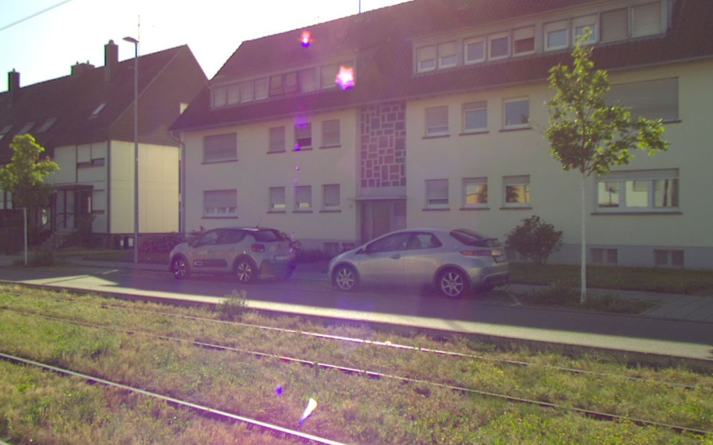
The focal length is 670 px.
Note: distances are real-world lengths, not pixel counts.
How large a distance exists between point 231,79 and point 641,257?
19203mm

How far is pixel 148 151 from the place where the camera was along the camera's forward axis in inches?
1532

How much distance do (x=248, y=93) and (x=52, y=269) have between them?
1203 cm

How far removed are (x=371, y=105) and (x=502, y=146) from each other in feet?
16.9

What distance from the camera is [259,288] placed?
17.3 meters

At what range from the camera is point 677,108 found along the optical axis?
68.3ft

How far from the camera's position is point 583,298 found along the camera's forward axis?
13.1 m

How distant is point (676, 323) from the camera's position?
437 inches

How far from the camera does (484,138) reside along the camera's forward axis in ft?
79.2

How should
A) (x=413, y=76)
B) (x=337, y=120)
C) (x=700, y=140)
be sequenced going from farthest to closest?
(x=337, y=120)
(x=413, y=76)
(x=700, y=140)

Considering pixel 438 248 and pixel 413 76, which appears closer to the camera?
pixel 438 248

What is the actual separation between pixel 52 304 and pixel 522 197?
780 inches

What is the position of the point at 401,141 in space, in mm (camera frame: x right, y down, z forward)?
(1728, -3096, 26724)

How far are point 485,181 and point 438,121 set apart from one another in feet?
9.34

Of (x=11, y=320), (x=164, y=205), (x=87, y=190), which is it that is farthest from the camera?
(x=164, y=205)

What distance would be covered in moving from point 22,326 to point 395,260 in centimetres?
771

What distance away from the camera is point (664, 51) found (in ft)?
67.3

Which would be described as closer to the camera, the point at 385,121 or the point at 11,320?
the point at 11,320

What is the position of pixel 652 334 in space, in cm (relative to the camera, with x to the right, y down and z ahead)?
(407, 151, 986)

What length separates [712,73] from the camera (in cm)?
2022

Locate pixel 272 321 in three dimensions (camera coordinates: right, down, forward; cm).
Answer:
(-134, 151, 1047)

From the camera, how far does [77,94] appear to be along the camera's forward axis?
44826mm

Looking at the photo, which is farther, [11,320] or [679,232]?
[679,232]
